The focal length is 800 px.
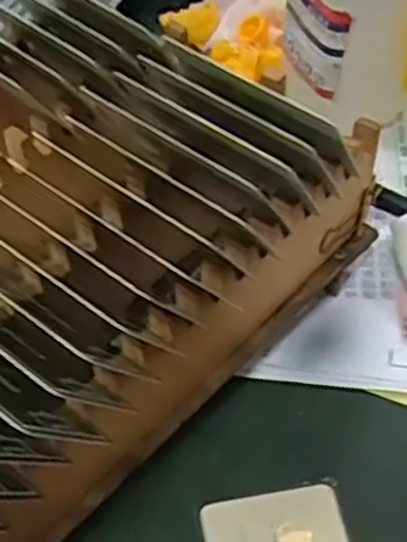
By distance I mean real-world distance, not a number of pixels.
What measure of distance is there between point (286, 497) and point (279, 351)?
0.071m

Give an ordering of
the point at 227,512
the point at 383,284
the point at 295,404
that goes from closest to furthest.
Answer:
the point at 227,512 < the point at 295,404 < the point at 383,284

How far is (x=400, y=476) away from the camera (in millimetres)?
318

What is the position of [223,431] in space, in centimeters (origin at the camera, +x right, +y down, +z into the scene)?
(0.9, 6.9, 33.5)

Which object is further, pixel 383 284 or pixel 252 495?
pixel 383 284

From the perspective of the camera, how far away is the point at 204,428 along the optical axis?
338 millimetres

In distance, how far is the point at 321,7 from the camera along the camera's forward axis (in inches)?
15.53

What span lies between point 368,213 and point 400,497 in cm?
16.0

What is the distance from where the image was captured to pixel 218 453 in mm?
328

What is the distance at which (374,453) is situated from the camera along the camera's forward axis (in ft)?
1.069

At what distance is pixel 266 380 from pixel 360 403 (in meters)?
0.042

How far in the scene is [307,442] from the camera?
33.0 centimetres

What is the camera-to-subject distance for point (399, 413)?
33.9 cm

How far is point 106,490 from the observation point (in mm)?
298

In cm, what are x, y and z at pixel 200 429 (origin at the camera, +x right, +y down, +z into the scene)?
(-0.1, 6.9, 33.8)

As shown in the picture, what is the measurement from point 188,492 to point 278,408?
0.181 ft

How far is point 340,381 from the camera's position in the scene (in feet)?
1.146

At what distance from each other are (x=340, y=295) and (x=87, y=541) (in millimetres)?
165

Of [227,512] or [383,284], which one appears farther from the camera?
[383,284]

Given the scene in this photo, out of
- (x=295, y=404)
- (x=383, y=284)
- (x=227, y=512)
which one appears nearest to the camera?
(x=227, y=512)

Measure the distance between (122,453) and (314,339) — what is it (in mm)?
107

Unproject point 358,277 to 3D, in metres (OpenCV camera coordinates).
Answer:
(0.075, 0.004, 0.389)

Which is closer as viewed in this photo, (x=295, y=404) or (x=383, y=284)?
(x=295, y=404)
